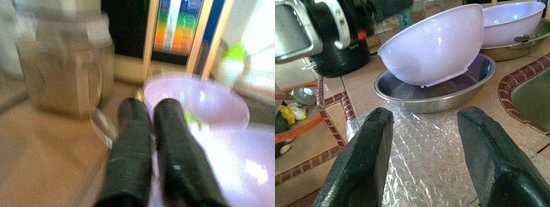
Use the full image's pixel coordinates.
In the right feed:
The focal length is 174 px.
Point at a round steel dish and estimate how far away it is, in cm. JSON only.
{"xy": [438, 92], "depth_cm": 24.1}
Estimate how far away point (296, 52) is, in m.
0.180
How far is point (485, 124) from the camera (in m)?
0.075
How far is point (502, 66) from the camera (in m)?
0.271
